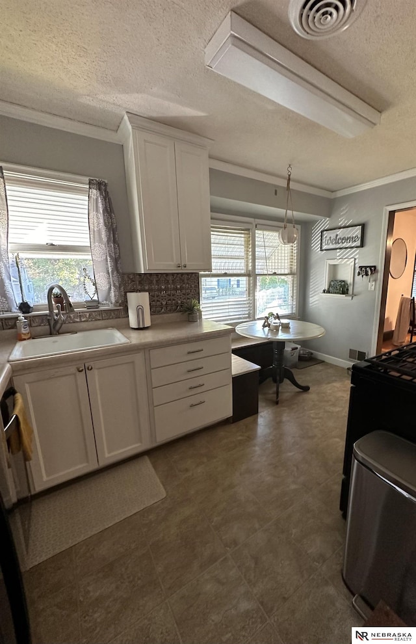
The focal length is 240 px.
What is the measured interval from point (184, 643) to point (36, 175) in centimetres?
275

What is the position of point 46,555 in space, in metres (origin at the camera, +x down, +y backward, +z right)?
(1.20, -1.24, -0.83)

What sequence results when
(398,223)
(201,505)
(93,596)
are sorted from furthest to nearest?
(398,223) > (201,505) > (93,596)

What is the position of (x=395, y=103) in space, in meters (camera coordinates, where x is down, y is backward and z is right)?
(-1.51, -1.67, 1.30)

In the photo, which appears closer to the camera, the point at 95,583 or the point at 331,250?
the point at 95,583

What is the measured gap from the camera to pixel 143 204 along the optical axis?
1912 millimetres

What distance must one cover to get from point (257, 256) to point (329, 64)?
2.22m

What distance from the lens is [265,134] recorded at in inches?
79.6

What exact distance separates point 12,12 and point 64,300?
144 cm

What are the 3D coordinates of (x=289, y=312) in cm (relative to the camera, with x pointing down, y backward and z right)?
(-16, -407, 137)

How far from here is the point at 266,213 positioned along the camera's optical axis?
131 inches

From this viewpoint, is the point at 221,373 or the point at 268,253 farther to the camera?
the point at 268,253

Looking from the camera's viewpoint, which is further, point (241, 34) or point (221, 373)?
point (221, 373)

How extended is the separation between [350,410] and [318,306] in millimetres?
2952

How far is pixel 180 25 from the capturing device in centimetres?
113

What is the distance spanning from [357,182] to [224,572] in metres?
4.05

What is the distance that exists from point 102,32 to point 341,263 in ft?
11.3

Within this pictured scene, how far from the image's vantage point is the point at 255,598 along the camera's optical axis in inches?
41.6

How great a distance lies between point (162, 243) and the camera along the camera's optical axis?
2.04m

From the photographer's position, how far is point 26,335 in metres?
1.74

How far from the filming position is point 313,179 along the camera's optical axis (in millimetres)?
3021

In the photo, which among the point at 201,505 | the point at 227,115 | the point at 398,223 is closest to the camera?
the point at 201,505

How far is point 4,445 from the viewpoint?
103cm
